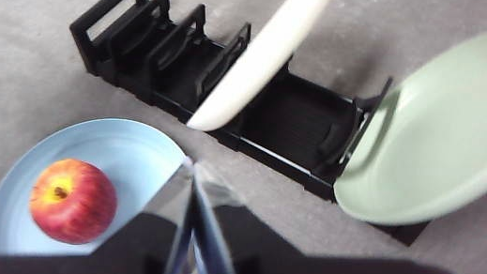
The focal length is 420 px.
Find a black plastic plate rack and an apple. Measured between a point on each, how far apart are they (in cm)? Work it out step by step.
Black plastic plate rack: at (300, 128), depth: about 45.4 cm
Apple: at (72, 196), depth: about 35.6 cm
Offset across the image: about 22.2 cm
Depth offset = 45.4 - 35.6 = 9.8 cm
Distance = sqrt(offset across the image^2 + depth offset^2) = sqrt(22.2^2 + 9.8^2) = 24.3 cm
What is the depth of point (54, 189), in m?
0.363
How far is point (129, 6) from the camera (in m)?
0.588
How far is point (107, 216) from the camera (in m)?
0.375
